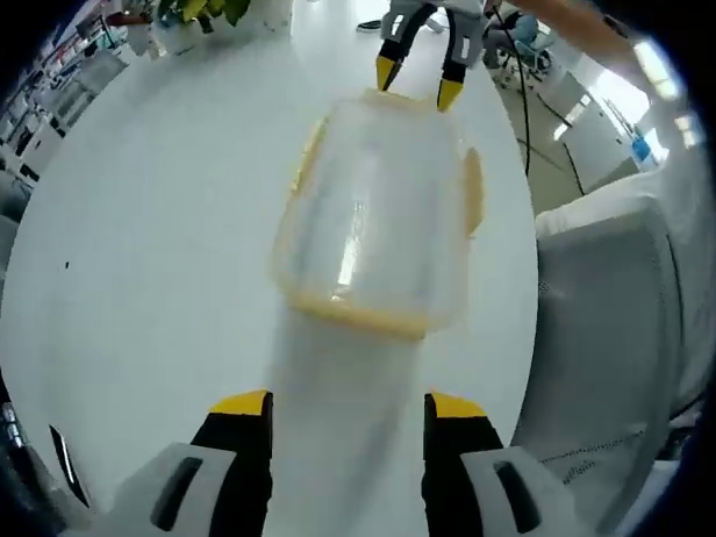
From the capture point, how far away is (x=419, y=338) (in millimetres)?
186

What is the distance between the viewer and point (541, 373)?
0.198 metres

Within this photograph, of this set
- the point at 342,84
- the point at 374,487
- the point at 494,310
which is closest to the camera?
the point at 374,487

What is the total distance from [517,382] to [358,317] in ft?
0.566

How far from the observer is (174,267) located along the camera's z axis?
0.583 ft

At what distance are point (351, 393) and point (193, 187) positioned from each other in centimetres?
24.5

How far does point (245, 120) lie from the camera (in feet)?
0.777

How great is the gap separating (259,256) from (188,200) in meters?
0.107

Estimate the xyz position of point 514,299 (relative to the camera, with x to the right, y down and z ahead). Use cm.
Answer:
(15.6, 2.9, 20.8)

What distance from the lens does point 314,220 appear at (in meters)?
0.205

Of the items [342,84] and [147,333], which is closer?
[147,333]

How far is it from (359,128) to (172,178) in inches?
8.63

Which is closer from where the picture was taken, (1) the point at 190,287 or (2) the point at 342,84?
(1) the point at 190,287

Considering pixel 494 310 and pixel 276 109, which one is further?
pixel 276 109

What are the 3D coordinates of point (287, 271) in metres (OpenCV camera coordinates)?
(-0.056, 0.002, 0.190)

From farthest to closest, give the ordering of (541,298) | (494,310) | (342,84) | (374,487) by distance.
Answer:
(342,84) > (541,298) > (494,310) > (374,487)

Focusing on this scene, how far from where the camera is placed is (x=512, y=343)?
0.195 m

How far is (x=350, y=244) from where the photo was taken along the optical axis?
20.3 centimetres

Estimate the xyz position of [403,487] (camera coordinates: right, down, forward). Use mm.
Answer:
(41, 186, 145)

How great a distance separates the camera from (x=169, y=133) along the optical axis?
22.5cm

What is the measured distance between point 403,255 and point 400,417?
0.439 feet

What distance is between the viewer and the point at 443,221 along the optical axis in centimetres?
22.2

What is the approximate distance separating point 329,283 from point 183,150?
246mm
